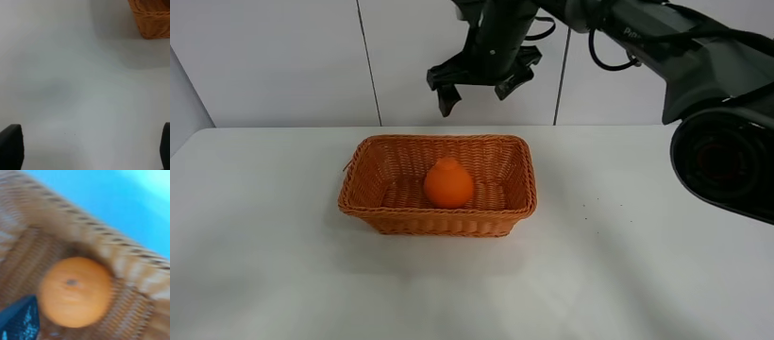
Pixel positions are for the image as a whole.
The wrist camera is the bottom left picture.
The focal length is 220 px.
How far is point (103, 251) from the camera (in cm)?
28.1
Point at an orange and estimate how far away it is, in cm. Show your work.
Position in the image: (74, 291)
Edges: (73, 327), (77, 257)
Apparent span = √((77 − 73)² + (327 − 257)²) = 70 px
Physical span ≈ 8.5 cm
Depth = focal length × physical span ÷ apparent span = 220 × 8.5 ÷ 70 = 26.7 cm
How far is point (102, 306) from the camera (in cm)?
26.7
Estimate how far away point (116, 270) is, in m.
0.307
